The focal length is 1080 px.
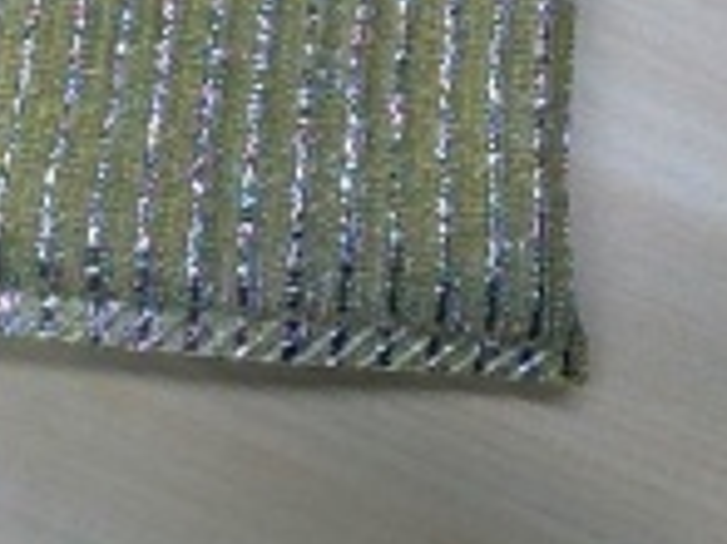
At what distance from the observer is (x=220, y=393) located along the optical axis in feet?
0.48

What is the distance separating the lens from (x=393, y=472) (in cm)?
14.6

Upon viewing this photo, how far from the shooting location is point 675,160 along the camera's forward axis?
158 millimetres

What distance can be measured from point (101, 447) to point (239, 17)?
2.53 inches

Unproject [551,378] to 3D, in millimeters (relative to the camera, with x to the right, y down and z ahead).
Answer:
(26, 15, 148)

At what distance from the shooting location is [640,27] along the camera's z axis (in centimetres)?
16.2

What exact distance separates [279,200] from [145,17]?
0.03 meters

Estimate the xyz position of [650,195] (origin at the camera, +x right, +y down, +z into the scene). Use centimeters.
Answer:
(4.2, -1.1, 15.6)

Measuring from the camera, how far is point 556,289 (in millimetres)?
149

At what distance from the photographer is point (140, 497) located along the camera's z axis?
0.471 ft

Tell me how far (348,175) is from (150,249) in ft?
0.10

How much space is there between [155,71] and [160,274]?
30 millimetres

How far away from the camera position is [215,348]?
0.472ft

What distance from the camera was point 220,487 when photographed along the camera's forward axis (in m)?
0.14

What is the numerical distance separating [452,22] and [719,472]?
0.07m

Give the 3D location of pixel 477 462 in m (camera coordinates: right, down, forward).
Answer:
(0.016, 0.026, 0.147)

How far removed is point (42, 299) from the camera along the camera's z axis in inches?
5.71

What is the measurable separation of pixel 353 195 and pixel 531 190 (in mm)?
25
